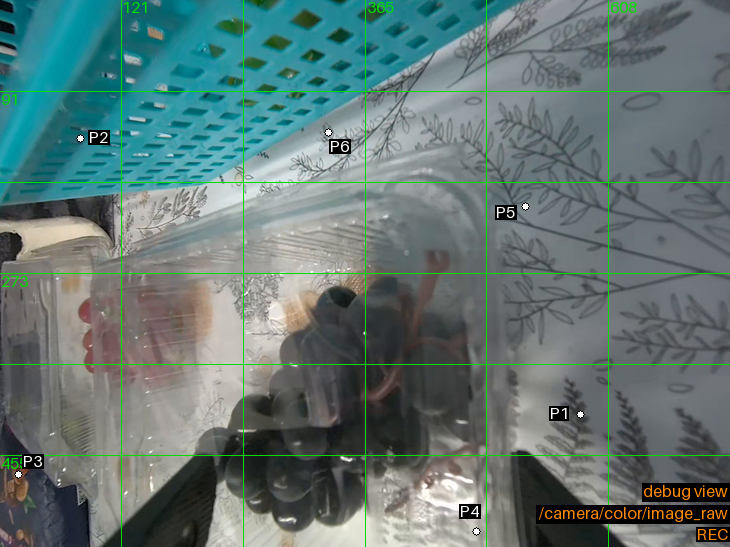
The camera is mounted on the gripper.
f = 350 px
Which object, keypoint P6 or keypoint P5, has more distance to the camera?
keypoint P6
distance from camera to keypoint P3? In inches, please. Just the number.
14.6
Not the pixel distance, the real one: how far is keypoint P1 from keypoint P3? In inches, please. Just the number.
21.4
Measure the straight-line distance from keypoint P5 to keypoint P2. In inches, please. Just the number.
5.8
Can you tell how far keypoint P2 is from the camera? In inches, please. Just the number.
4.4
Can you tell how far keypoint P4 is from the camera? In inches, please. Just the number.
4.9
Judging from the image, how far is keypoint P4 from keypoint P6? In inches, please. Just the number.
6.4
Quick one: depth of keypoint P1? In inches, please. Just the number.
4.2
